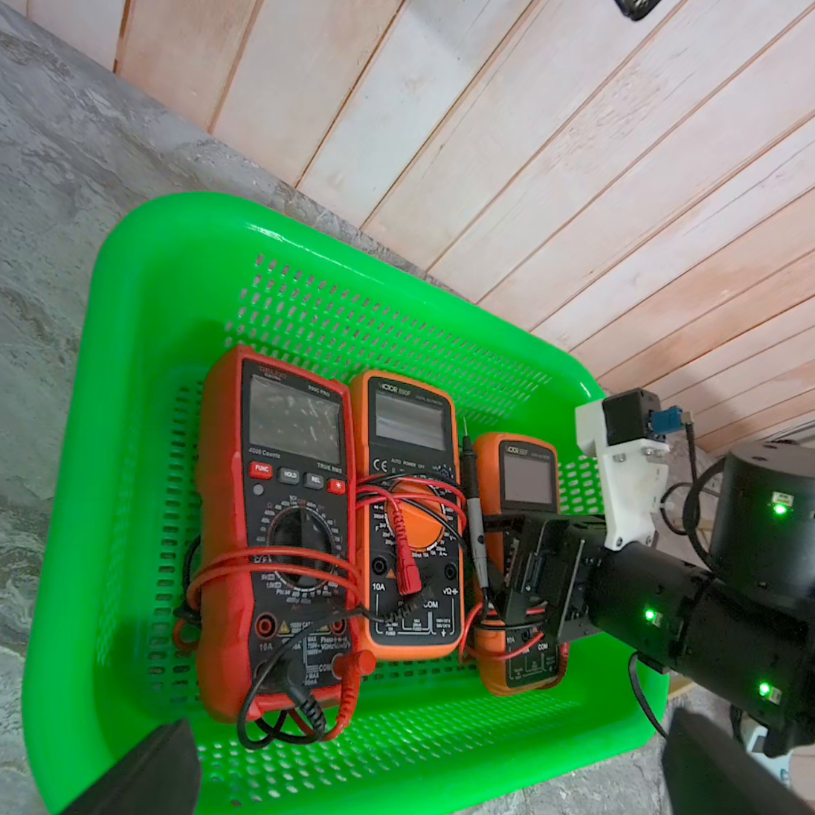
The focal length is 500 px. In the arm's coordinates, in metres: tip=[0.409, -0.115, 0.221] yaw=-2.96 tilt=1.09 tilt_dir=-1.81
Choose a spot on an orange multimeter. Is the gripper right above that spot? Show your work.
Orange multimeter: pixel (529, 478)
Going straight down, the gripper lands at: (163, 729)
Gap right in the picture ≈ 0.201 m
Gap up in the picture ≈ 0.154 m
Picture right, in the arm's axes = (cos(yaw), sin(yaw)) = (cos(-2.96), sin(-2.96)) = (-0.984, -0.181)
Picture up, in the arm's axes = (-sin(yaw), cos(yaw)) = (0.181, -0.984)
Move = gap right · picture right + gap up · picture up = 0.201 · (-0.984, -0.181) + 0.154 · (0.181, -0.984) = (-0.170, -0.188) m
Target = tip + move = (0.409, -0.115) + (-0.170, -0.188) = (0.239, -0.303) m
Length of the move = √((-0.170)² + (-0.188)²) = 0.253 m
Lined up (within 0.02 m)? 0.253 ≥ 0.02, so no
